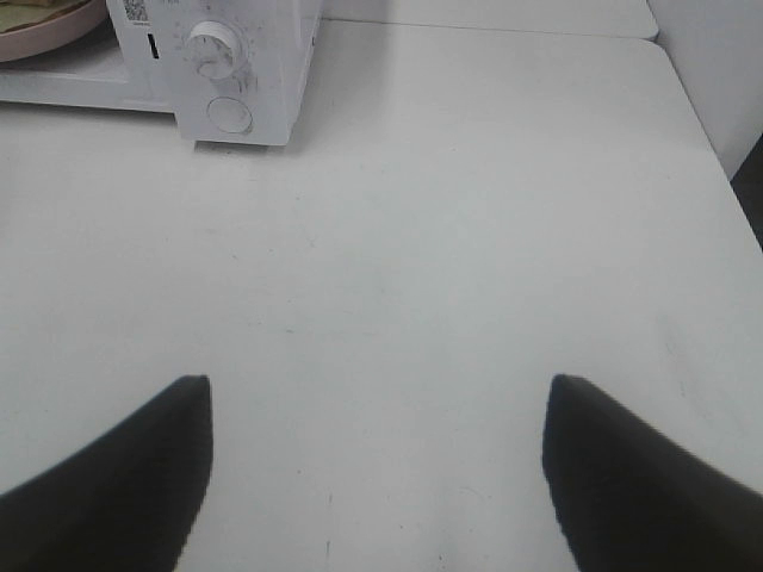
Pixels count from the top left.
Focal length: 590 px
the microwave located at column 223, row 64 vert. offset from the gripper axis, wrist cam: Up: 51 mm
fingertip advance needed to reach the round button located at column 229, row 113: 407 mm
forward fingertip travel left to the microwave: 364 mm
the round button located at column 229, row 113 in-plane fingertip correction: Left: 117 mm and up: 11 mm
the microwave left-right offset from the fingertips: Left: 108 mm
